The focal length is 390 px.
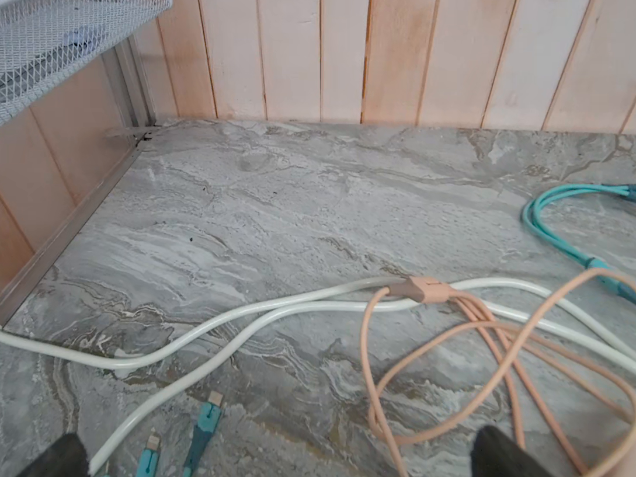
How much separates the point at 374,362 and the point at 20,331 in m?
0.24

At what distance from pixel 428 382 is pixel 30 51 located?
317mm

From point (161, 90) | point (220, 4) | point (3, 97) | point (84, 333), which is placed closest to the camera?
point (3, 97)

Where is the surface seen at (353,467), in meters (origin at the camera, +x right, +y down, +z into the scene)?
(0.017, 0.109, 0.207)

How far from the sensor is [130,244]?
0.32 meters

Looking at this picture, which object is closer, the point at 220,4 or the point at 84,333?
the point at 84,333

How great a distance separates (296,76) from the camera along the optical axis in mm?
468

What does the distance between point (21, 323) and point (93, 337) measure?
6.0 cm

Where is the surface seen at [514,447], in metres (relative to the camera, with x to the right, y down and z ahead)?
(0.041, 0.041, 0.088)

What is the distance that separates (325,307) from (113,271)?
170 millimetres

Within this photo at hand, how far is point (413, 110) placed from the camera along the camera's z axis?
47.8cm

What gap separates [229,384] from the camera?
0.774 ft

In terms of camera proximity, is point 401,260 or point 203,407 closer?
point 203,407

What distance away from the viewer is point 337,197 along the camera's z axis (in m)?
0.36

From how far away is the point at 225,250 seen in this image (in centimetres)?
31.3

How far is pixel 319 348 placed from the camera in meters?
0.25

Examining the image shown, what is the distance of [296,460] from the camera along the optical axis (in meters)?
0.21

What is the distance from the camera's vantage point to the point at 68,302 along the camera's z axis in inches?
10.90

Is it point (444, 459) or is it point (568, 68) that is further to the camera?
point (568, 68)

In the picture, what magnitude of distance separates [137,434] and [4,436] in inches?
3.09

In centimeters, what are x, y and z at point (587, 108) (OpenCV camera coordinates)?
(29.1, -13.3, 45.5)

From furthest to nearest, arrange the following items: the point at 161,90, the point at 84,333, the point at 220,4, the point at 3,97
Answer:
the point at 161,90 → the point at 220,4 → the point at 84,333 → the point at 3,97
